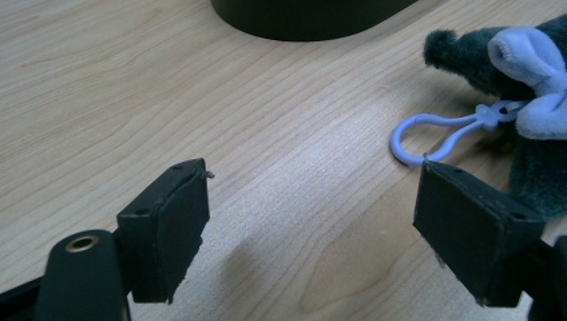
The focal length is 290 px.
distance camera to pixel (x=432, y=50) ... 138 mm.
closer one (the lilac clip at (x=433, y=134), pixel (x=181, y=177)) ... Pixel (x=181, y=177).
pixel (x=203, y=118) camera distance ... 157 mm.
